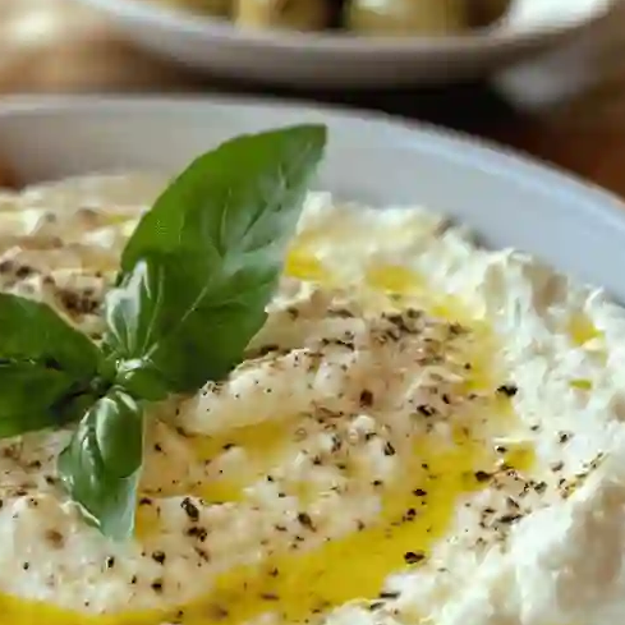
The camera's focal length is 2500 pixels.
[request] Depth estimate for the green olive at pixel (x=408, y=5), please.
A) 84 millimetres
B) 509 millimetres
C) 154 millimetres
D) 280 millimetres
[reply] B
[request] So how far is the fresh basil sprig at pixel (x=146, y=329) from the white plate at pixel (x=327, y=55)?
A) 98 millimetres
B) 251 millimetres
C) 157 millimetres
D) 61 millimetres
[reply] C
[request] Figure out whether the white plate at pixel (x=327, y=55) or the fresh basil sprig at pixel (x=146, y=329) is nearer the camera.
A) the fresh basil sprig
B) the white plate
[reply] A
